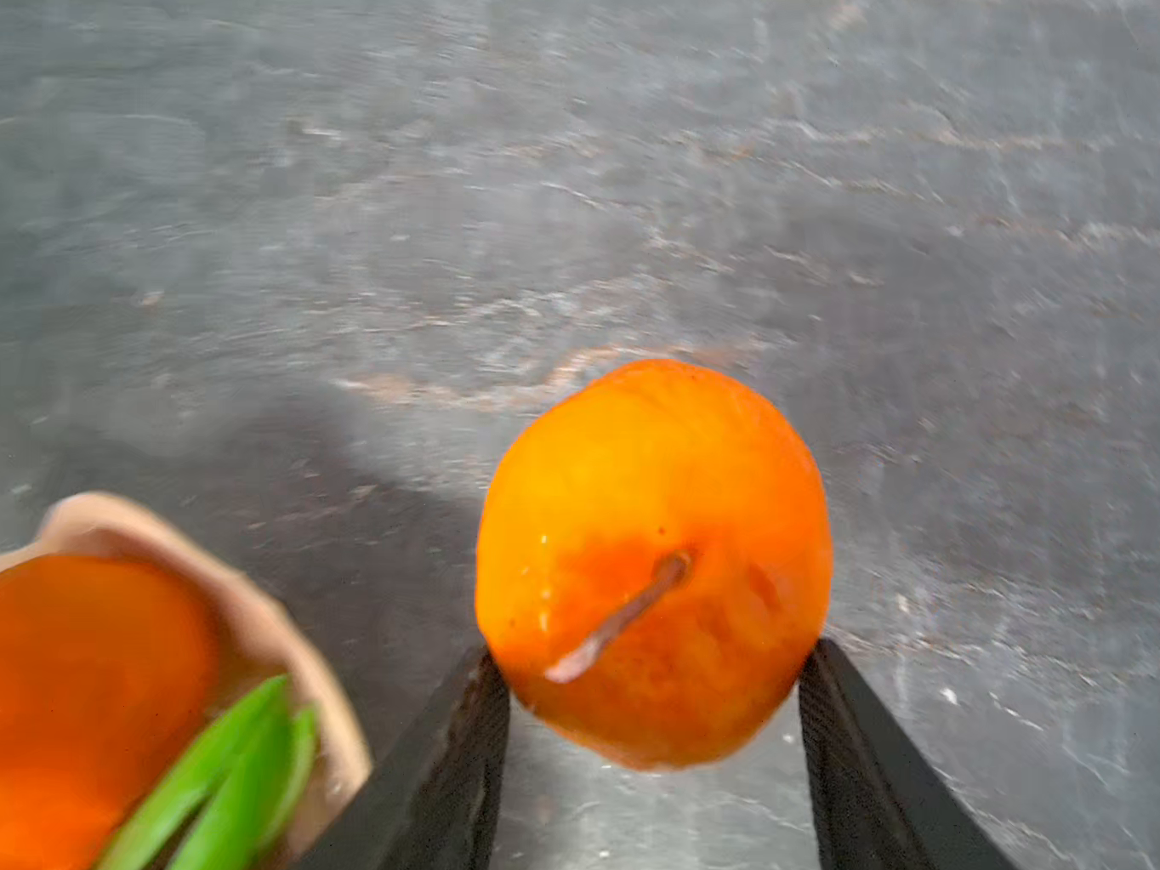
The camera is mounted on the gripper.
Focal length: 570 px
Q: Judging by the image, how wide do you think the orange seen at (659, 483) is? (in mm) Reply in plain English.
A: That'd be about 55 millimetres.
Q: Depth estimate for the orange seen at (659, 483), please. (in mm) Reply in plain English.
A: The camera is 85 millimetres from the orange seen at (659, 483).
